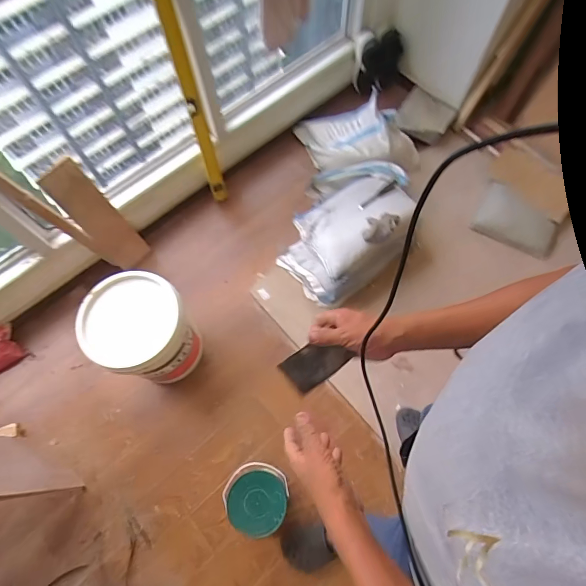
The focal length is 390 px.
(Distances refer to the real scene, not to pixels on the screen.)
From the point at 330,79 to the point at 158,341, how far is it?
1374 millimetres

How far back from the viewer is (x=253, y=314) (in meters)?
1.51

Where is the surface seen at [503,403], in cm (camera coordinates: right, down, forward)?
(13.2, 6.9, 24.6)

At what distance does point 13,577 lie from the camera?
114.9cm

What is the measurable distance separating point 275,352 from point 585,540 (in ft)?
4.38

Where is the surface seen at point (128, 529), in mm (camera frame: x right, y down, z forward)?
(-526, 756, 1249)

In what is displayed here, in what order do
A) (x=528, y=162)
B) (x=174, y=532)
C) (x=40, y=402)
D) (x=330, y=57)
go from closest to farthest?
1. (x=174, y=532)
2. (x=40, y=402)
3. (x=528, y=162)
4. (x=330, y=57)

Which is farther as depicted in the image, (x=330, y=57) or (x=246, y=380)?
(x=330, y=57)

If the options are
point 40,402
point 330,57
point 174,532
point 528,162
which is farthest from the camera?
point 330,57

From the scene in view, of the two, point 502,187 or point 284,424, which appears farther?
point 502,187

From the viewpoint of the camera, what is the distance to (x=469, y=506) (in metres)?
0.23

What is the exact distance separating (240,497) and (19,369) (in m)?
1.00

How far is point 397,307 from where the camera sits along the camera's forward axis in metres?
1.63

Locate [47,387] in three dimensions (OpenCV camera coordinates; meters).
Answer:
(-0.890, 0.344, 1.413)

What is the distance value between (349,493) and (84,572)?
120.3 centimetres

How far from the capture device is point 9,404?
1398 millimetres

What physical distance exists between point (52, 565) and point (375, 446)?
107.6 centimetres

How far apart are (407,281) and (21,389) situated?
153.9 cm

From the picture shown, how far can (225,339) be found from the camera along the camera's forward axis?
1.47m

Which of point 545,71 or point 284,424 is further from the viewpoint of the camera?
point 545,71

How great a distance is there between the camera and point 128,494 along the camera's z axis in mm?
1271

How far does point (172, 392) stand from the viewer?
4.608 ft

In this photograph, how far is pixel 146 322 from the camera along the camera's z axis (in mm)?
1139
